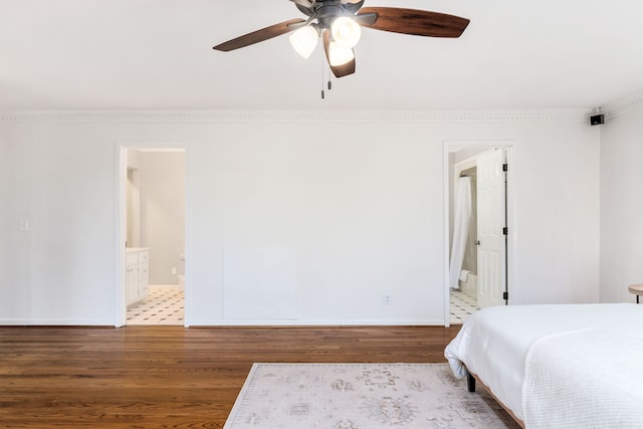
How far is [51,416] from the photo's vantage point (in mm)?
2100

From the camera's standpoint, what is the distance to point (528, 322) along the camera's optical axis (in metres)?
1.99

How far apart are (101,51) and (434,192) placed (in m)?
3.19

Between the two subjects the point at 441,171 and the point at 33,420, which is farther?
the point at 441,171

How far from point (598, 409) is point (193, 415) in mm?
1984

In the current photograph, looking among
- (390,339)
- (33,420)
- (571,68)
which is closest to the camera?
(33,420)

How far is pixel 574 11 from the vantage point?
198cm

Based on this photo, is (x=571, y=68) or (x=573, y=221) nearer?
(x=571, y=68)

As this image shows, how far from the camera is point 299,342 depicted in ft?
11.0

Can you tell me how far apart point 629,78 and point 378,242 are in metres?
2.59

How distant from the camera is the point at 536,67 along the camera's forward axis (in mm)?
2729

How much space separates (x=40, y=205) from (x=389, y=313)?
3964 millimetres

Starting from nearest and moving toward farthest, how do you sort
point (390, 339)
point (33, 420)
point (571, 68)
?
point (33, 420) < point (571, 68) < point (390, 339)

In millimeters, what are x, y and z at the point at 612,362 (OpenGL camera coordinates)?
(1154, -586, -1409)

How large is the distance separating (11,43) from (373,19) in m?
2.44

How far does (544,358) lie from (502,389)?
353mm

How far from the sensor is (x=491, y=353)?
1944mm

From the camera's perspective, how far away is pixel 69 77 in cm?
292

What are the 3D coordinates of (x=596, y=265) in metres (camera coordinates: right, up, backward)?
(2.94, -0.55, -3.80)

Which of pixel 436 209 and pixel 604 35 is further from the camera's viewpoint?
pixel 436 209

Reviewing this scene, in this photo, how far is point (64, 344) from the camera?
333cm

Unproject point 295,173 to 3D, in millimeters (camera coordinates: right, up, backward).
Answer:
(-278, 448, -3859)

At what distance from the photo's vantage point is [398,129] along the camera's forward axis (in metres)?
3.85
